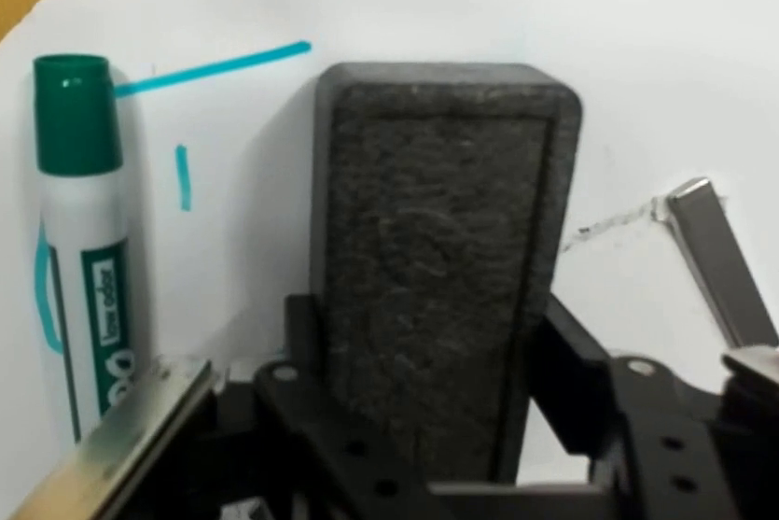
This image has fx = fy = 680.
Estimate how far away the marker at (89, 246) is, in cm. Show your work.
Actual span ≈ 1.6 cm
Edge pixels: (49, 249), (125, 245)
Span in pixels = √((125 − 49)² + (249 − 245)²) = 76 px
Depth = focal length × actual span ÷ span in pixels = 680 × 1.6 ÷ 76 = 14.3 cm
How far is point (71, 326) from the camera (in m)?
0.158
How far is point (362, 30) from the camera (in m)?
0.157
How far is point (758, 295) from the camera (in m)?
0.183
